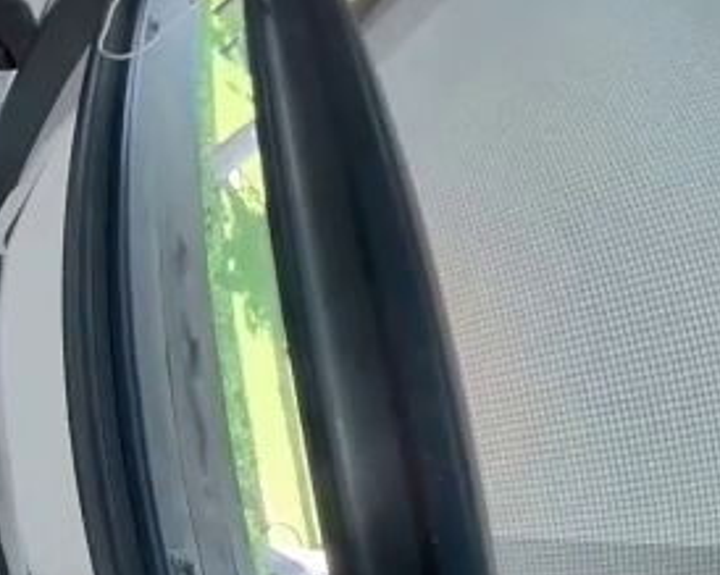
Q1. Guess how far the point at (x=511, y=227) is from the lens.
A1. 38.2 centimeters, roughly.

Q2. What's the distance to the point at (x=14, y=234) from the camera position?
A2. Roughly 76.2 centimeters.

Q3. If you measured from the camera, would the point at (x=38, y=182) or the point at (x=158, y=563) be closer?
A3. I'd say the point at (x=158, y=563).

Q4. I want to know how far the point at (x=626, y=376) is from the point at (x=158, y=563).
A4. Just about 35.7 centimeters.

